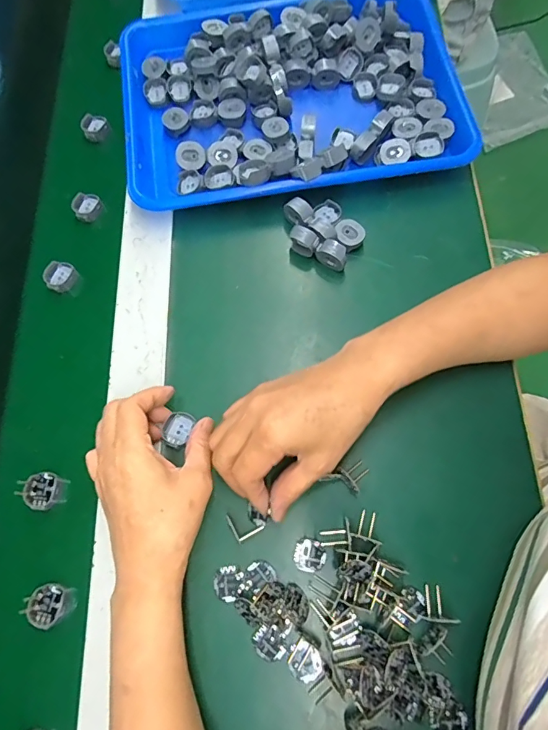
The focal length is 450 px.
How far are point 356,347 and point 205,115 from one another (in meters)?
0.301

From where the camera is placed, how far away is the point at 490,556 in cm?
33.2

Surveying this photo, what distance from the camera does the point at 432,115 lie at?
1.444 feet

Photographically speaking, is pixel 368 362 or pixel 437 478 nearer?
pixel 368 362

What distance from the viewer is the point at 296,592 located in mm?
327

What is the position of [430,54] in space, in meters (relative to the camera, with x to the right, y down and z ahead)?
(0.158, -0.315, 0.454)

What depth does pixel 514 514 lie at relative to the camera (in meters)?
0.342

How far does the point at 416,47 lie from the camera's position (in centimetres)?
45.6

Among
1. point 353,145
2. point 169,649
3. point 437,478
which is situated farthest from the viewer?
point 353,145

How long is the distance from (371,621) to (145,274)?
34.3 centimetres

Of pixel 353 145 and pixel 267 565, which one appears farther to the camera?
pixel 353 145

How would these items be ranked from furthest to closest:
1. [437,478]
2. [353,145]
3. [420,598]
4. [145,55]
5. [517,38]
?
[517,38]
[145,55]
[353,145]
[437,478]
[420,598]

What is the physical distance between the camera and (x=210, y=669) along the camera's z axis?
1.022ft

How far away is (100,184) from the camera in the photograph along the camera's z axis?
46.2 cm

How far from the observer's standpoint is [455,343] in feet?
1.061

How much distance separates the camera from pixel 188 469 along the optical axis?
321 mm

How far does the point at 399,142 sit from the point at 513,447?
0.291 metres

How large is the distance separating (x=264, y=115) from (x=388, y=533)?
1.333ft

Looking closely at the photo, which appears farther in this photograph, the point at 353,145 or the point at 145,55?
the point at 145,55

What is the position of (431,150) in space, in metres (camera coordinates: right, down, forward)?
(0.147, -0.200, 0.416)

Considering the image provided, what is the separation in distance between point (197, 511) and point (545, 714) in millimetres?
219

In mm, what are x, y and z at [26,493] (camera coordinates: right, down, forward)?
(-198, 103, 358)

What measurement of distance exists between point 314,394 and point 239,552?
14.0cm
